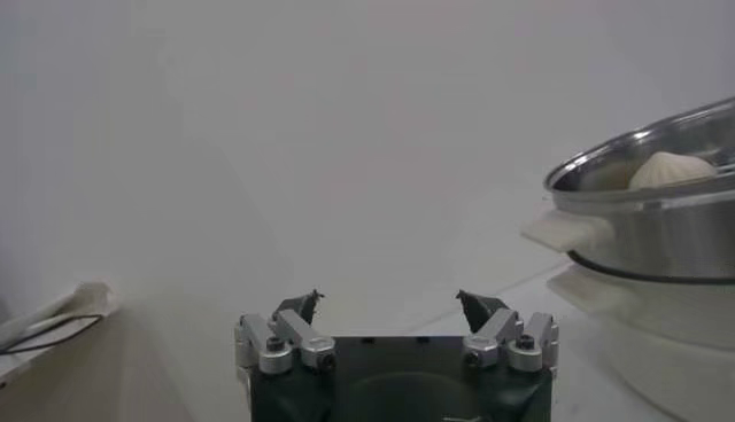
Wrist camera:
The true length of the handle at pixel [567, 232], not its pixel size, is 8 centimetres.
